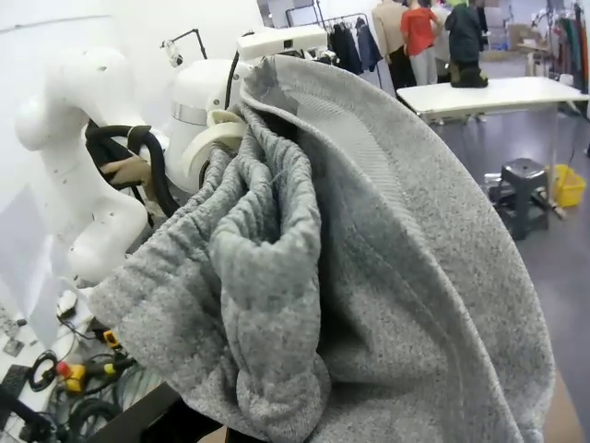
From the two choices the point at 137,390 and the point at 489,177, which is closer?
the point at 137,390

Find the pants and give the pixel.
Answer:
(304, 268)

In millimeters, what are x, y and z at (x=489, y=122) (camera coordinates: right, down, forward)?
(2347, -1312, 3413)

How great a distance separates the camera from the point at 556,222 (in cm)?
172.3

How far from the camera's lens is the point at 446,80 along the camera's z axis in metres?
3.343

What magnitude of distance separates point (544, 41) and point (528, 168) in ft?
12.424

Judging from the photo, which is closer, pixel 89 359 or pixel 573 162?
pixel 89 359

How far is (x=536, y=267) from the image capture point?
4.978ft

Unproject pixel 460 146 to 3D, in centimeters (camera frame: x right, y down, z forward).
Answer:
(167.9, -86.2, 304.6)

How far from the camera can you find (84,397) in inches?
27.95

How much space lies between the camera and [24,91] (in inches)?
87.09

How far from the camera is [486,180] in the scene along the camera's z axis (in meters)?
2.097

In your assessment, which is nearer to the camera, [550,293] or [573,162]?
[550,293]

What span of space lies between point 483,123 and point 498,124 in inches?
7.39

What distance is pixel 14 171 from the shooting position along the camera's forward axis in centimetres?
209.6

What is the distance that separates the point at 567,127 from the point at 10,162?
5590mm

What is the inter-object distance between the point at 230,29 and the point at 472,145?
2.950 m

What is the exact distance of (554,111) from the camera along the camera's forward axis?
1517 millimetres
